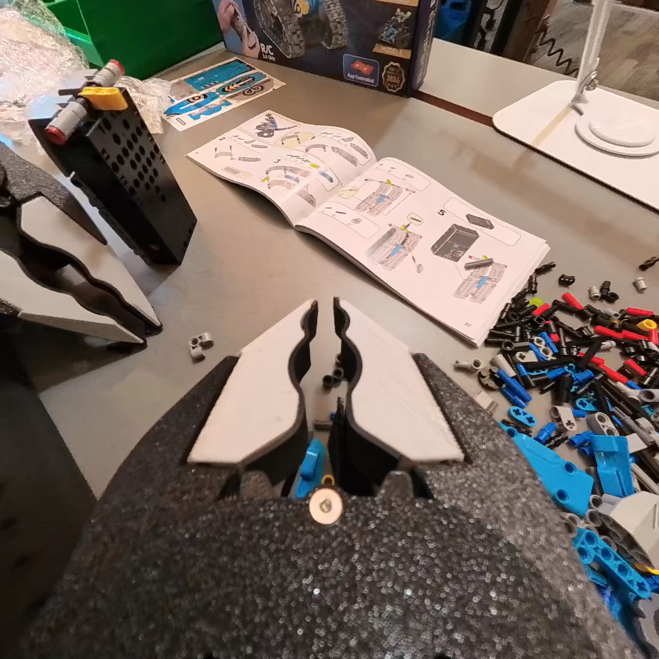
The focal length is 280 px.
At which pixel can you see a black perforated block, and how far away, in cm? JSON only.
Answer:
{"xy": [121, 185], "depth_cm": 17.6}

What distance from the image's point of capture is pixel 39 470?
156mm

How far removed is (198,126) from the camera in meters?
0.35

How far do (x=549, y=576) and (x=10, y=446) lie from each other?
25.0 cm

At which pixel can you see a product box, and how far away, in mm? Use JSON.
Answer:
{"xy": [338, 39], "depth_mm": 351}

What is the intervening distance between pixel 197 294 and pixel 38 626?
210mm

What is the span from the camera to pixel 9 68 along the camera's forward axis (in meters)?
0.33

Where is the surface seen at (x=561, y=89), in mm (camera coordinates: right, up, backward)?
(296, 308, -354)

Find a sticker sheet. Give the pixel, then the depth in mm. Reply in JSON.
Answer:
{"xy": [221, 89], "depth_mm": 391}

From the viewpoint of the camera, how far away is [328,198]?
26.9cm

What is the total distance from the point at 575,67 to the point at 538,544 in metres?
2.75

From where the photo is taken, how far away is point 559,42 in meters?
1.92

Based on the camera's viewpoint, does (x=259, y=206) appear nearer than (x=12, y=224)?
No

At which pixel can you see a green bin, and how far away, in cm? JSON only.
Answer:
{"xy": [142, 32], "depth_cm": 37.9}

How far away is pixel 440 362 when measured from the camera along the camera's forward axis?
19.4cm

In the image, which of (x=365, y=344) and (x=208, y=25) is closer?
(x=365, y=344)

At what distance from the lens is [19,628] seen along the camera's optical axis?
4.80 inches

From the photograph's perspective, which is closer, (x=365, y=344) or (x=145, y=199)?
(x=365, y=344)

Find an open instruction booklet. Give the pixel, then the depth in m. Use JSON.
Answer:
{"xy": [374, 228], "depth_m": 0.239}

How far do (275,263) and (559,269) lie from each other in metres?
0.24

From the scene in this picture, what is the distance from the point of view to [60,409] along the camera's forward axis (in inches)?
7.31

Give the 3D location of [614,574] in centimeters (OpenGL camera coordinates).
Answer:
(13.2, -11.3, -12.8)
